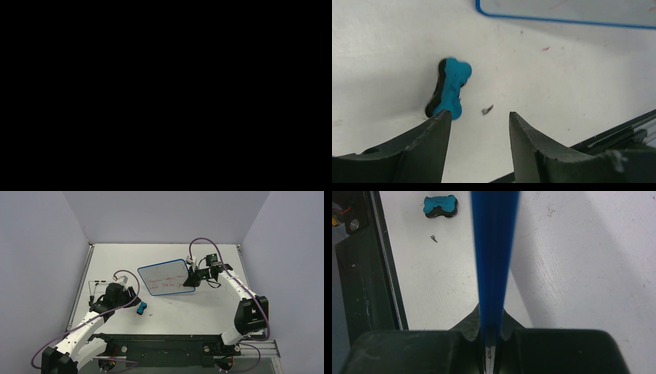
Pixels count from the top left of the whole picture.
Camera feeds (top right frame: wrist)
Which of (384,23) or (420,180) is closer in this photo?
(420,180)

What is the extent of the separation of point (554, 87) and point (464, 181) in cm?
21.4

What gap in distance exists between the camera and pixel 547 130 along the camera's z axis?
35.6 cm

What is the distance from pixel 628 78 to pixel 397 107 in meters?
0.509

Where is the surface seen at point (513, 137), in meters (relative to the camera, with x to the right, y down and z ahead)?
(0.012, 0.028, 0.121)

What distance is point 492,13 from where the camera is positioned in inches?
10.20

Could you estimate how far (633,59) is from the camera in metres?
0.482

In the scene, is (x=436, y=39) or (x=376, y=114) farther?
(x=436, y=39)

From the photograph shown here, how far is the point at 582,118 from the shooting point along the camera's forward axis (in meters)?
0.405

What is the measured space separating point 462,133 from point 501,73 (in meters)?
0.102

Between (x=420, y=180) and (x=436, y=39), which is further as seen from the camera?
(x=436, y=39)

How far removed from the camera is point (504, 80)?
29.4cm

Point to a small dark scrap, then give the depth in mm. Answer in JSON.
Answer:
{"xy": [488, 110], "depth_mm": 285}

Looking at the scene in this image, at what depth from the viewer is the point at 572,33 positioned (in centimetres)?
35.9

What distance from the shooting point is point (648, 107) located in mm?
556

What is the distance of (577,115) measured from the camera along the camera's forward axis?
1.294 ft

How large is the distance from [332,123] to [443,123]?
0.482 ft

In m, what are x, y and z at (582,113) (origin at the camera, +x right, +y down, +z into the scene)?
(0.178, 0.045, 0.403)
